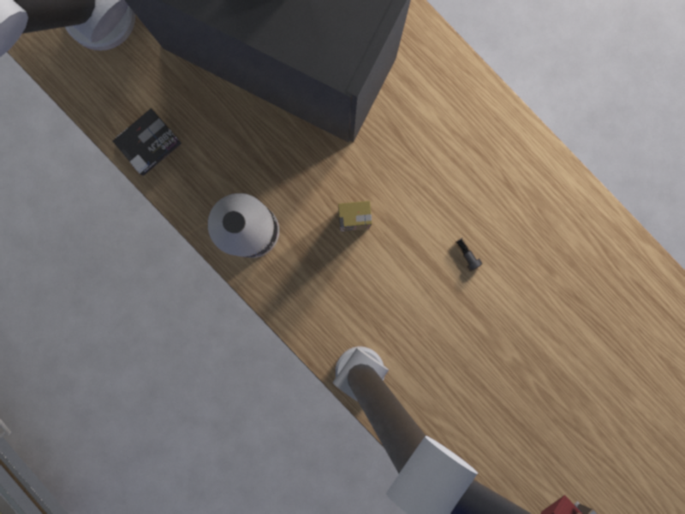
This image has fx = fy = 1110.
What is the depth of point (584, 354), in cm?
180.2
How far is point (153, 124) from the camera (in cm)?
177.9
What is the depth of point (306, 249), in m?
1.80
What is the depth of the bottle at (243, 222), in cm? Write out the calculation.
Real span ~ 8.8 cm
Edge pixels: (243, 194), (243, 256)
Span in pixels = 256 - 194 = 62 px
Distance = focal length * real span / span in pixels = 1110 * 8.8 / 62 = 157.5 cm
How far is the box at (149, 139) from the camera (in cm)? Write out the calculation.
Real span ~ 8.3 cm
Edge pixels: (127, 159), (166, 125)
Span in pixels = sqrt((166 - 127)**2 + (159 - 125)**2) = 52 px
Distance = focal length * real span / span in pixels = 1110 * 8.3 / 52 = 177.2 cm
